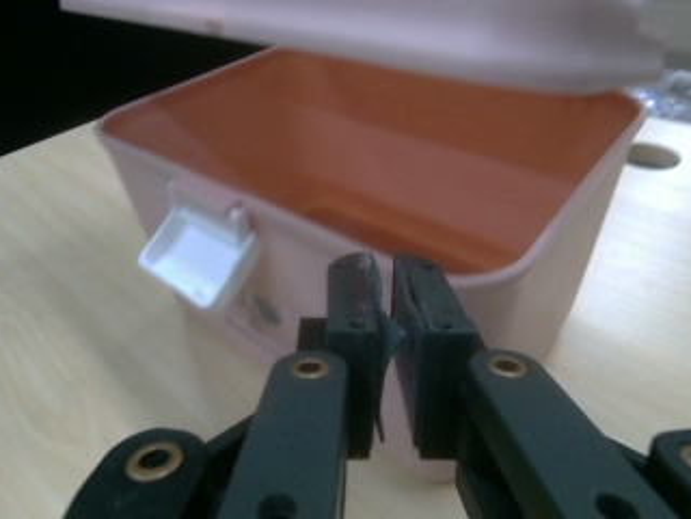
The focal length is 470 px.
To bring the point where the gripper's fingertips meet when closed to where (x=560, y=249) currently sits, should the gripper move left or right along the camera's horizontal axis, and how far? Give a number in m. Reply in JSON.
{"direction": "right", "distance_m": 0.063}

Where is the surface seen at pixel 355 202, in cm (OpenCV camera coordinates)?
(0.7, -4.3, 35.8)

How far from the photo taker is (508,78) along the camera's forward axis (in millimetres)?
103

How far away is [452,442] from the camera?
0.077 m

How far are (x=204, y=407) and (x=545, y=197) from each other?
0.703 feet

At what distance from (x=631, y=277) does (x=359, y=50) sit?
260 millimetres

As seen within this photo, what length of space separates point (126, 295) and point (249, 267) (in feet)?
0.630

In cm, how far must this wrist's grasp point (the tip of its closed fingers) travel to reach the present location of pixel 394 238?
22.4

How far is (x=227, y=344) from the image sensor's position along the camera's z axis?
0.906 ft

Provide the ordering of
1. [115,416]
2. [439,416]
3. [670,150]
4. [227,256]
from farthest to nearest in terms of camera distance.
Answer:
[670,150]
[115,416]
[227,256]
[439,416]

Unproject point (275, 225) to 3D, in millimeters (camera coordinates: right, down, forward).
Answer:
(-23, -11, 154)

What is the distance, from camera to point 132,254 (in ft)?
1.162

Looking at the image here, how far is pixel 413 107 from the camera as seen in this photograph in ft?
0.933

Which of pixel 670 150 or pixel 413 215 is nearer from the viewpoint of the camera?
pixel 413 215

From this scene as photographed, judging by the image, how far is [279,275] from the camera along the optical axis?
0.175m

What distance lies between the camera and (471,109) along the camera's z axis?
26.0cm

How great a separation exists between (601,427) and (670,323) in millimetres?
88

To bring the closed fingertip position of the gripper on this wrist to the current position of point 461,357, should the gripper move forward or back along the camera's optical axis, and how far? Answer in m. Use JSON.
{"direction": "back", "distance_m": 0.037}

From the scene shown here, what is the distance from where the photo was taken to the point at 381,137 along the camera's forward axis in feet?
1.025

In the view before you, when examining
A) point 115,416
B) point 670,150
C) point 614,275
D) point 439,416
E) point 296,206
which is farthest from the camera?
point 670,150

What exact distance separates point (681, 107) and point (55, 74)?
1.952 meters

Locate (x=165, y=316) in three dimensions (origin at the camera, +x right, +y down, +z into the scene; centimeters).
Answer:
(-11.6, 3.7, 29.9)

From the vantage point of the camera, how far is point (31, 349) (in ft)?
0.938

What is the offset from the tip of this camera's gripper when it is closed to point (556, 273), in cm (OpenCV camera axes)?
(6.7, -0.2, 5.4)

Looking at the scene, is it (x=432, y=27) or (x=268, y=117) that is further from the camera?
(x=268, y=117)

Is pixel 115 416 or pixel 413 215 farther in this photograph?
pixel 413 215

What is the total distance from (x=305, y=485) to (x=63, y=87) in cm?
88.6
